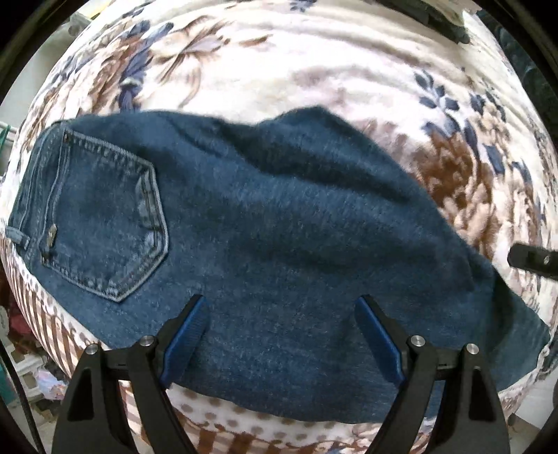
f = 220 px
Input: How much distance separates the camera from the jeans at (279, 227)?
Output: 12.3 centimetres.
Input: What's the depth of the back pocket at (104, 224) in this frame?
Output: 12.8 centimetres.
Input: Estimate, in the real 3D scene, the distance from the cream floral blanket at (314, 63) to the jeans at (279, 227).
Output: 13.2 centimetres.
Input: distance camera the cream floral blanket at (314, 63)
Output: 12.3 centimetres.
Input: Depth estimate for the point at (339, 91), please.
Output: 12.2 centimetres.
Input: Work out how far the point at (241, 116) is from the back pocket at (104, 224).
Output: 13.4 centimetres.
